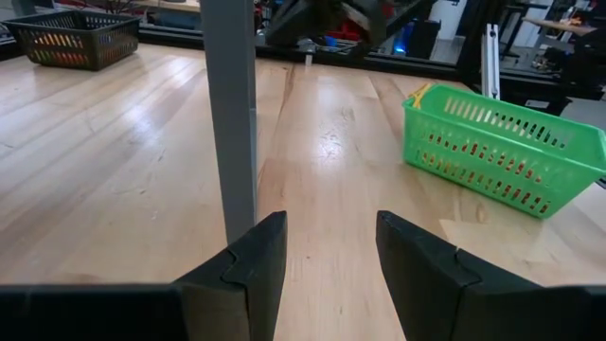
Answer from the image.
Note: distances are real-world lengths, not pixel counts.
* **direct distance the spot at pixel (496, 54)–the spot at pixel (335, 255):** 534 mm.
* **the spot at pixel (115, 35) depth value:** 457 mm.
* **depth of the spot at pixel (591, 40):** 565 mm.
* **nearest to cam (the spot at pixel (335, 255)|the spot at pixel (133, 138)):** The spot at pixel (335, 255).
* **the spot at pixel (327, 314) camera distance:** 158 mm.
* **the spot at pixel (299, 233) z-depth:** 205 mm.
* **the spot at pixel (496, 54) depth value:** 534 mm.
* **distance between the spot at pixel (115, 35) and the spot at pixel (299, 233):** 452 mm.
